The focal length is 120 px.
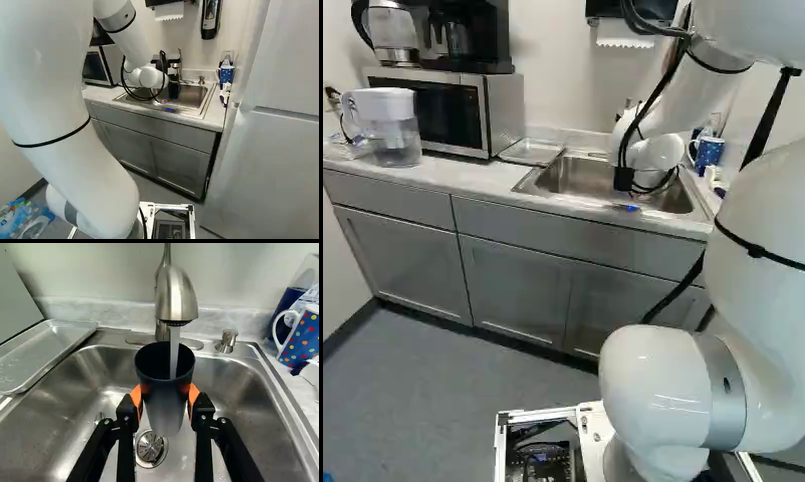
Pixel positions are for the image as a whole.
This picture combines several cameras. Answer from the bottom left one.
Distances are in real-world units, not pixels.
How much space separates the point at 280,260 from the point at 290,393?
34.5 centimetres

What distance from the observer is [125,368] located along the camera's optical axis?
431 millimetres

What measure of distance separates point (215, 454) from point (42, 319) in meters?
0.771

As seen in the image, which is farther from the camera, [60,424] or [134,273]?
[134,273]

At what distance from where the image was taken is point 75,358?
1.177ft

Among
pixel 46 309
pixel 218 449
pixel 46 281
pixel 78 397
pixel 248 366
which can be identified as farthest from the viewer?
pixel 46 309

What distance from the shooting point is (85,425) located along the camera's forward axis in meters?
0.392

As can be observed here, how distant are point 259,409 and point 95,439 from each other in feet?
1.130

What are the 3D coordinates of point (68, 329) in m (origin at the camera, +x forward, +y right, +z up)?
(0.465, -0.375, 0.149)

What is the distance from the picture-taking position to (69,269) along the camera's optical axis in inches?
15.14

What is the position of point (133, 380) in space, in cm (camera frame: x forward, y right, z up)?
(45.9, -11.8, -5.0)

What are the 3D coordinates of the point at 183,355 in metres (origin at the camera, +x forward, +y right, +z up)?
(0.152, 0.024, 0.016)

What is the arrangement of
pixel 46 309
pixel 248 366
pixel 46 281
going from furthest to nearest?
pixel 46 309 → pixel 46 281 → pixel 248 366

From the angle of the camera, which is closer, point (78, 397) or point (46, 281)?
point (78, 397)

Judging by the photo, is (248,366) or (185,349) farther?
(248,366)

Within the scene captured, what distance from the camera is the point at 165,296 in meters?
0.130

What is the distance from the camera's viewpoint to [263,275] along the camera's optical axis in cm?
32.5

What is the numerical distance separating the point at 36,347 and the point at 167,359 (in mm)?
486

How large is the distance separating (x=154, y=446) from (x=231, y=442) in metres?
0.346

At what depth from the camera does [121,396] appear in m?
0.474

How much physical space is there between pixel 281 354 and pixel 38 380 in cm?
62.8

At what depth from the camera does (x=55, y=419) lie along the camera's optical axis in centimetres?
31.9

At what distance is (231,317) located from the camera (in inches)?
15.30
